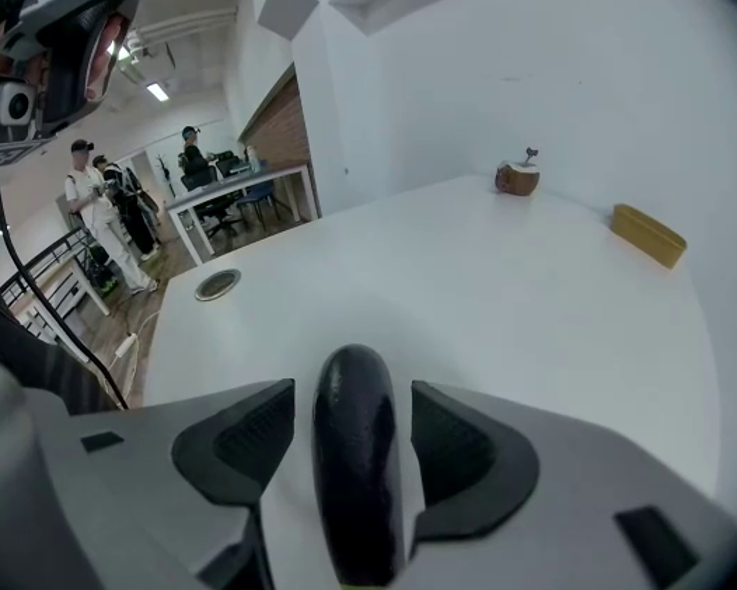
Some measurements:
The white table near x=527, y=300 is how far from the dark purple eggplant near x=356, y=461?
=> 206 millimetres
Point x=428, y=276 is how far from point x=226, y=265?
=> 298 millimetres
Point x=422, y=87 is how far from point x=379, y=337?
=> 859 millimetres
Point x=168, y=240 is how far from point x=280, y=124?
=> 3684 millimetres
Pick the farther one: point x=379, y=337 or the dark purple eggplant near x=356, y=461.
=> point x=379, y=337
Camera-wise, point x=226, y=265 or point x=280, y=124, which is closer?
=> point x=226, y=265
please estimate depth for the white table near x=527, y=300
=> 189 millimetres
